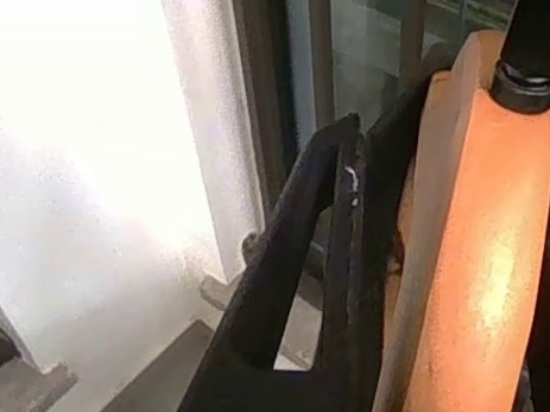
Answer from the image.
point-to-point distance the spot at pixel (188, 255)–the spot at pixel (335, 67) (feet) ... 2
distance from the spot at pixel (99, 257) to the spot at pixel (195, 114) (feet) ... 1
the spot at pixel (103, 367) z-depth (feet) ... 5
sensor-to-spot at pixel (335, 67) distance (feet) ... 3
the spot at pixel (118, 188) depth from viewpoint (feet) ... 4
